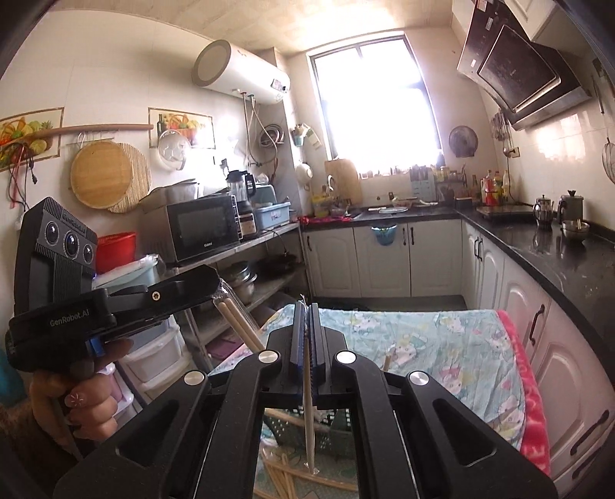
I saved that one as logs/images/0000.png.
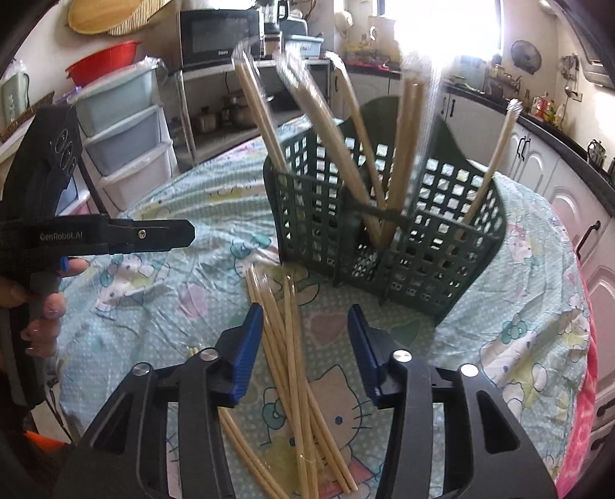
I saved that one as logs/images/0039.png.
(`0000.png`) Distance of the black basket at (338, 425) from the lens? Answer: 28 centimeters
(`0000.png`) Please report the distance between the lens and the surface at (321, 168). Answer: 226 centimeters
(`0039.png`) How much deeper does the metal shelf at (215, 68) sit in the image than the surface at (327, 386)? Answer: 50 centimeters
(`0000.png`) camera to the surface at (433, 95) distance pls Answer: 161 centimeters
